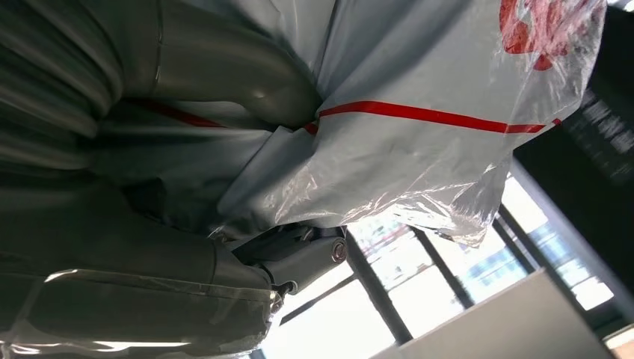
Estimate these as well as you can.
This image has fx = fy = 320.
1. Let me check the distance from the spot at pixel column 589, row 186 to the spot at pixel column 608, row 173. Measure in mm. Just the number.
18
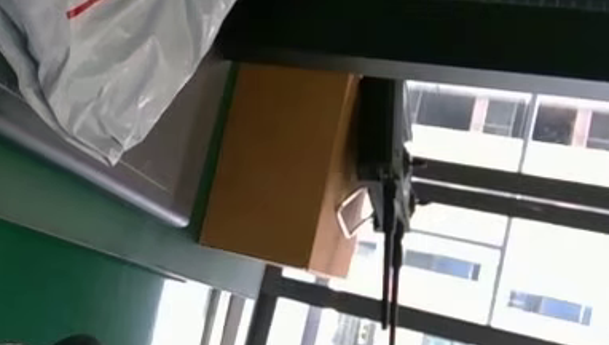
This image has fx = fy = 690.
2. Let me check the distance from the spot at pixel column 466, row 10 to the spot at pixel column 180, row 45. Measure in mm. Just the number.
250
